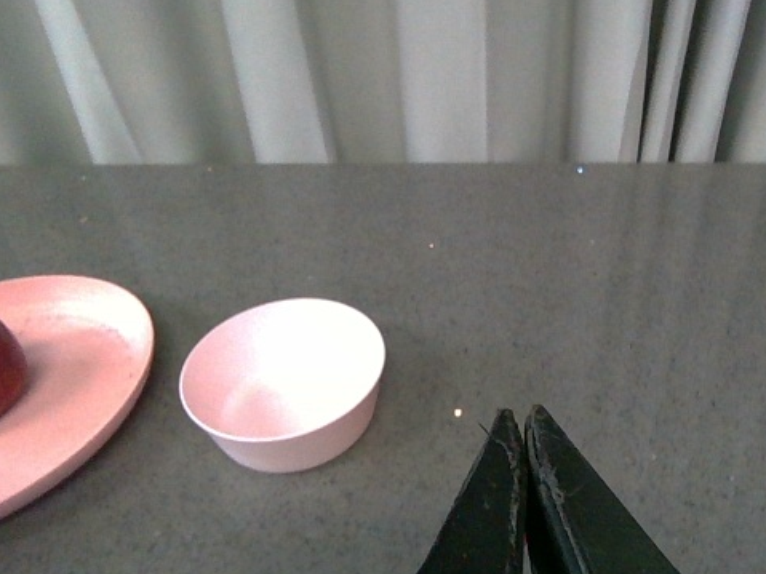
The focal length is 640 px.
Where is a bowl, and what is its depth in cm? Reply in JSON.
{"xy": [280, 382], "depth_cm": 42.4}
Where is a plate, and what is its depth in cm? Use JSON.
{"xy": [83, 331], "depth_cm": 47.0}
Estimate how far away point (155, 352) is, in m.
0.456
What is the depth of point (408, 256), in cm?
56.2
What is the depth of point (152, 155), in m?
0.723
